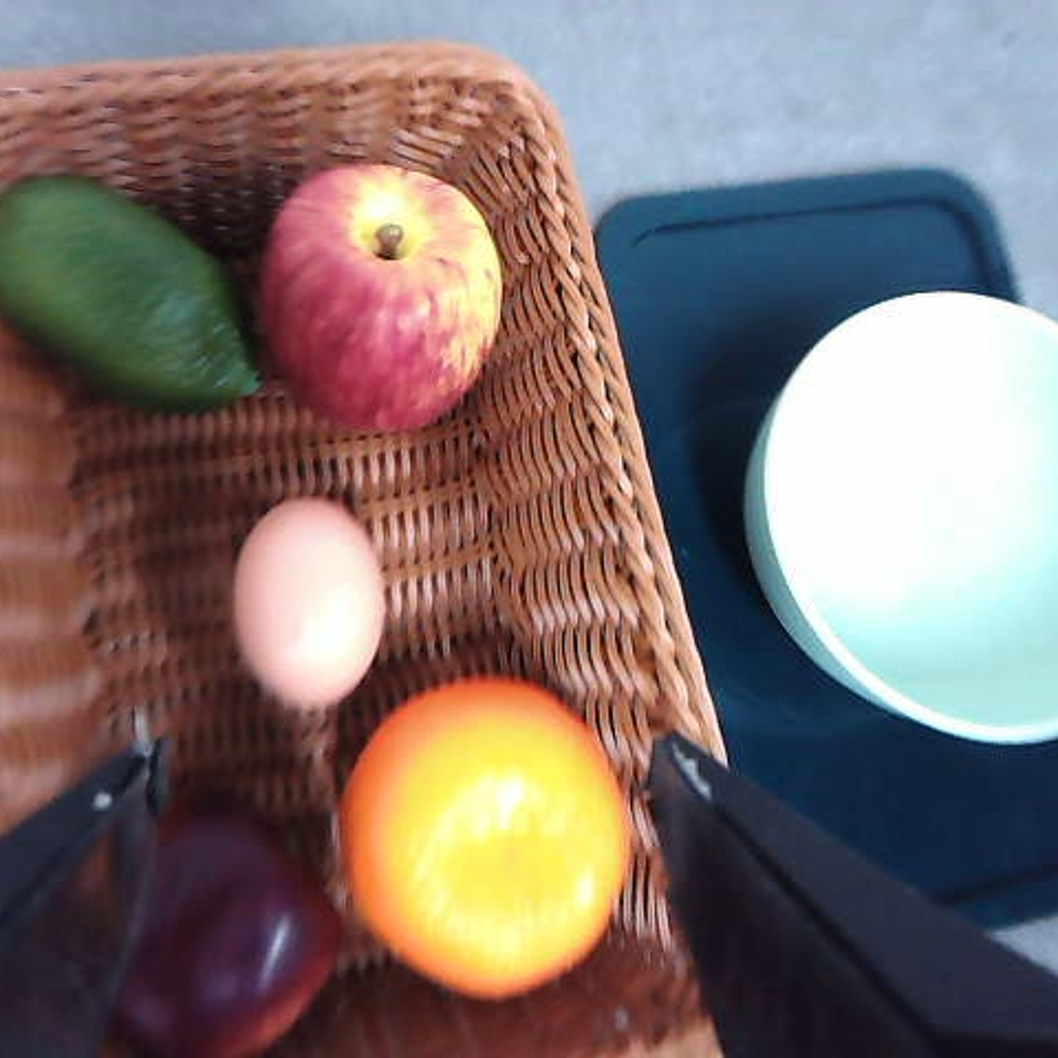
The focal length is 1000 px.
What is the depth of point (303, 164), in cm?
31.9
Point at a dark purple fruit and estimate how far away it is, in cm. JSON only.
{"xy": [225, 937], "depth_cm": 23.8}
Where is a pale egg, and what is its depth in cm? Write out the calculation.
Position in the image: (307, 598)
Edges: (310, 499), (310, 710)
Apparent size = 710 − 499 = 211 px
Actual size ≈ 6.1 cm
Distance = focal length × actual size ÷ apparent size = 1000 × 6.1 ÷ 211 = 28.9 cm
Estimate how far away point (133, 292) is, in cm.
27.3
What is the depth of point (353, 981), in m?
0.29
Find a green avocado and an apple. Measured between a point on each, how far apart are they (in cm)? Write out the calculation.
Green avocado: at (115, 294), depth ≈ 27.3 cm
Apple: at (384, 298), depth ≈ 26.4 cm
Offset in the image plane ≈ 7.3 cm
Depth offset = 27.3 − 26.4 = 0.9 cm
Total distance = √(offset in the image plane² + depth offset²) = √(7.3² + 0.9²) = 7.4 cm
